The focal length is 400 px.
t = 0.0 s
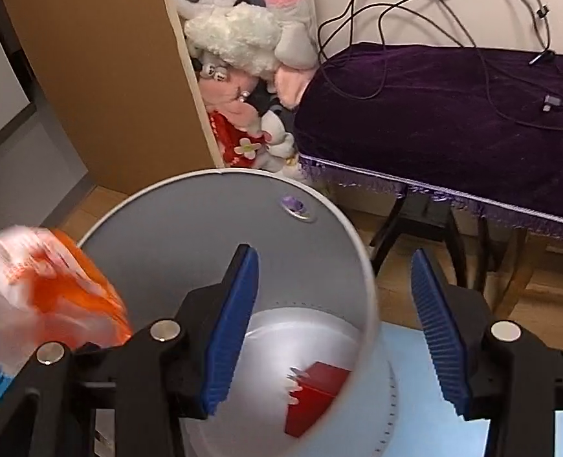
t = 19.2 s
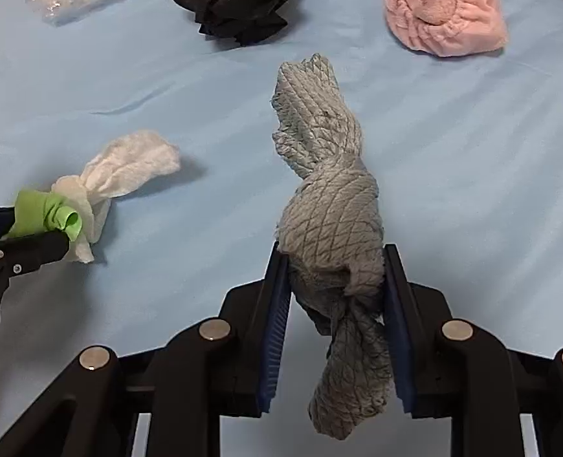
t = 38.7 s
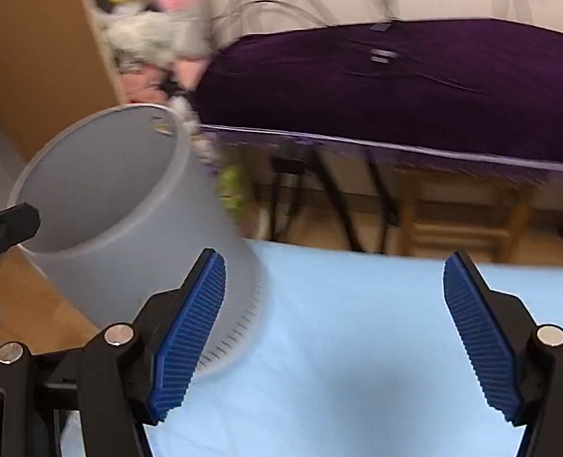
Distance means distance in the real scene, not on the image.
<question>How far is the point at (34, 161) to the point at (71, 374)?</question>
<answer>~41.9 cm</answer>
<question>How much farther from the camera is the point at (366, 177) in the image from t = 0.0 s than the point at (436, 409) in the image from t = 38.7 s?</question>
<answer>16.5 cm</answer>
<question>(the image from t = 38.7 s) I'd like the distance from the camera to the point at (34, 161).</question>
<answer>~40.3 cm</answer>
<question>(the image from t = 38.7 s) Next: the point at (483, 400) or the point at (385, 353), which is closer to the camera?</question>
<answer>The point at (483, 400)</answer>
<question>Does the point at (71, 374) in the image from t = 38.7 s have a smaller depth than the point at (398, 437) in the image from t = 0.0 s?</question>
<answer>Yes</answer>
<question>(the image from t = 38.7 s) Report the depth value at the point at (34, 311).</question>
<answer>~123.2 cm</answer>
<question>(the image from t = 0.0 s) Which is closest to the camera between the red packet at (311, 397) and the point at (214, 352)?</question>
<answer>The point at (214, 352)</answer>
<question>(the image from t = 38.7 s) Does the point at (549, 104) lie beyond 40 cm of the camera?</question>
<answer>Yes</answer>
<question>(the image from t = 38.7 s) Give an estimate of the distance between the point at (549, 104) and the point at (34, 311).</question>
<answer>~159.7 cm</answer>
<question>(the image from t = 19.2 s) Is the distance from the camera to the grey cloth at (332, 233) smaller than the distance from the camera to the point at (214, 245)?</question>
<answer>Yes</answer>
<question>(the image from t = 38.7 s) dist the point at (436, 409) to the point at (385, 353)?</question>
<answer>~10.1 cm</answer>
